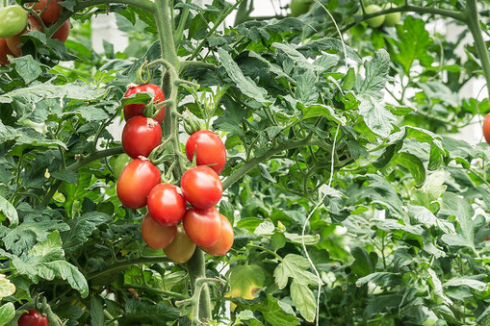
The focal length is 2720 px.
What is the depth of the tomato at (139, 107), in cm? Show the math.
Edges: (123, 109), (165, 108)
Real span ≈ 3.7 cm
Span in pixels = √((165 - 123)² + (109 - 108)²) = 42 px
Depth = focal length · real span / span in pixels = 2720 · 3.7 / 42 = 239.6 cm
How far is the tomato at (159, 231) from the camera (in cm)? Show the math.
Edges: (141, 223), (174, 237)
Real span ≈ 3.1 cm
Span in pixels = √((174 - 141)² + (237 - 223)²) = 36 px
Depth = focal length · real span / span in pixels = 2720 · 3.1 / 36 = 234.2 cm
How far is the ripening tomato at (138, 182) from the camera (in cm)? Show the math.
Edges: (150, 161), (123, 204)
Real span ≈ 4.4 cm
Span in pixels = √((150 - 123)² + (204 - 161)²) = 51 px
Depth = focal length · real span / span in pixels = 2720 · 4.4 / 51 = 234.7 cm
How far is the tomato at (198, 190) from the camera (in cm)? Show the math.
Edges: (201, 165), (201, 209)
Real span ≈ 3.7 cm
Span in pixels = 209 - 165 = 44 px
Depth = focal length · real span / span in pixels = 2720 · 3.7 / 44 = 228.7 cm
